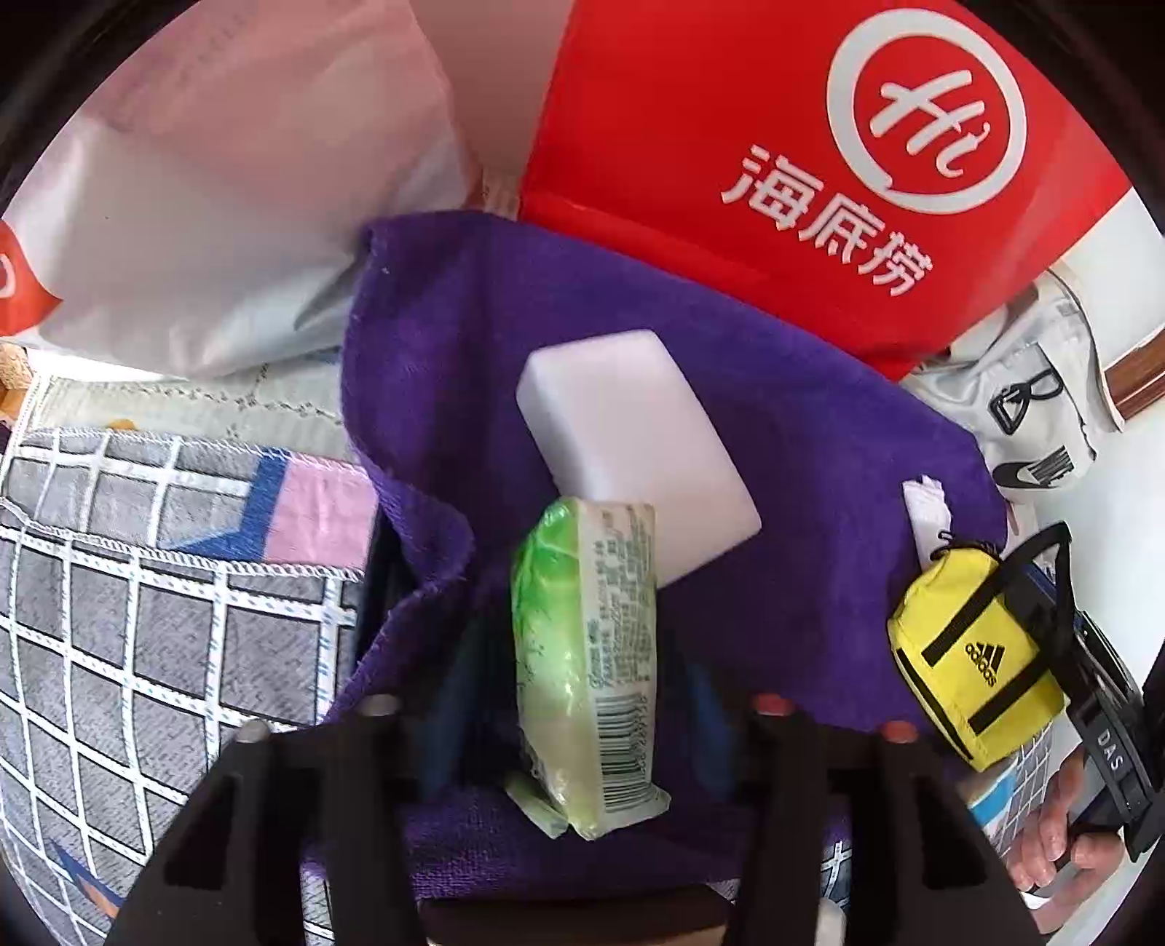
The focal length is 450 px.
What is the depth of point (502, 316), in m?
0.141
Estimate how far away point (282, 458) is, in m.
0.129
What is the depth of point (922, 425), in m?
0.202
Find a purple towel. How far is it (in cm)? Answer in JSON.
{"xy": [802, 437], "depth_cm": 19.0}
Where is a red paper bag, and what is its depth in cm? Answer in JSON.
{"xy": [765, 161], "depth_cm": 10.4}
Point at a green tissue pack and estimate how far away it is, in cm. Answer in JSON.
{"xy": [583, 656], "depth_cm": 8.4}
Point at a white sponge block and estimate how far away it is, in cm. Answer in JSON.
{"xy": [634, 444], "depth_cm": 13.0}
